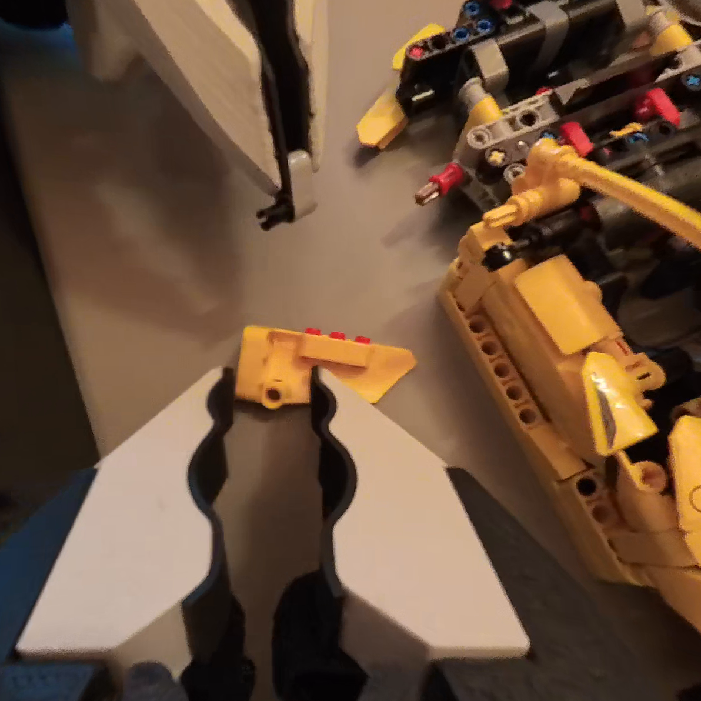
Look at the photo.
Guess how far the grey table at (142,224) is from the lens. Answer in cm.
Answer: 17.1 centimeters
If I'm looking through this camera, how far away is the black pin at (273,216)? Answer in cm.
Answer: 12.3 centimeters
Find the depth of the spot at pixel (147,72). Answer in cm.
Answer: 19.4 centimeters
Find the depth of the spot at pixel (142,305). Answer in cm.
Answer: 16.0 centimeters
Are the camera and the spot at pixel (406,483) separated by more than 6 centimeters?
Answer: yes
